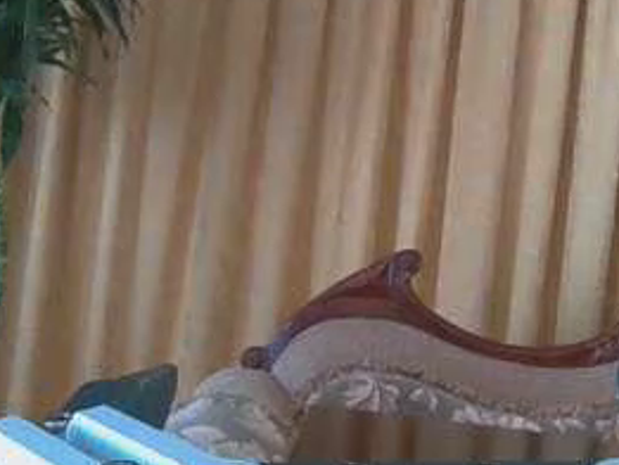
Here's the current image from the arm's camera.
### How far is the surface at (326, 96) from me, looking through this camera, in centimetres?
264.8 centimetres

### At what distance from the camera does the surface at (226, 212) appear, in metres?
2.701 metres

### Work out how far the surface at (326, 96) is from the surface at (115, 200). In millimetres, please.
673 millimetres

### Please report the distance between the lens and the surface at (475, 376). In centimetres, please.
203.2 centimetres

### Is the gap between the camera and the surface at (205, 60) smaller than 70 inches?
no

